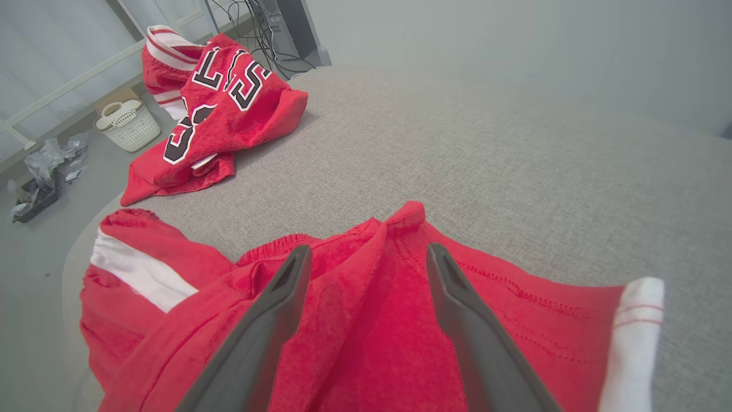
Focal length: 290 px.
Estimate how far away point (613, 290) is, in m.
0.127
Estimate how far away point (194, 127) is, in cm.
25.9
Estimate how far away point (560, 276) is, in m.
0.145
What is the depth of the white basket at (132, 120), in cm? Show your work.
Actual size ≈ 19.3 cm
Opposite edges: (109, 137), (147, 110)
Size in the image = sqrt((147 - 109)^2 + (137 - 110)^2) = 47 px
Distance from the camera = focal length * actual size / size in the image = 290 * 19.3 / 47 = 119.1 cm
